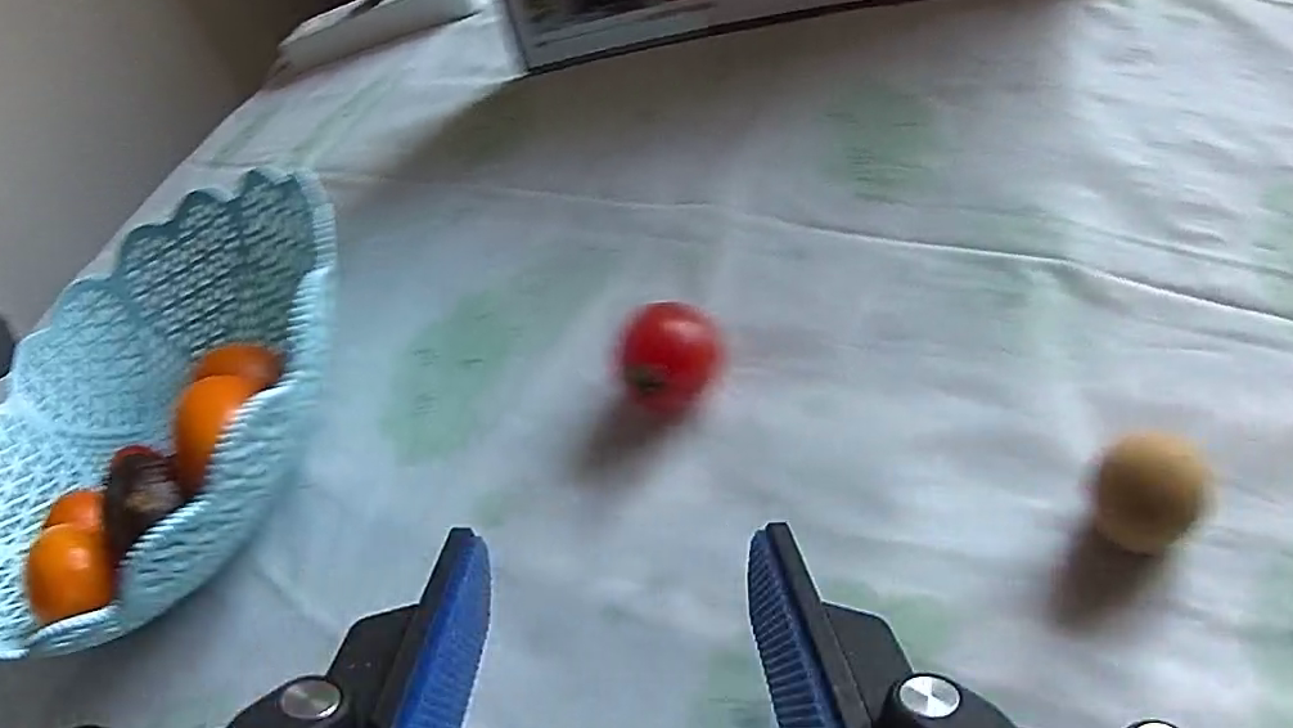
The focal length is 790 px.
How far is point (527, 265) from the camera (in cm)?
27.6
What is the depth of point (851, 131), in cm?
26.3
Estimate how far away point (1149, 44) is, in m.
0.237
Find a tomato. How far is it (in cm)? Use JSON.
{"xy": [672, 353], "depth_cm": 19.5}
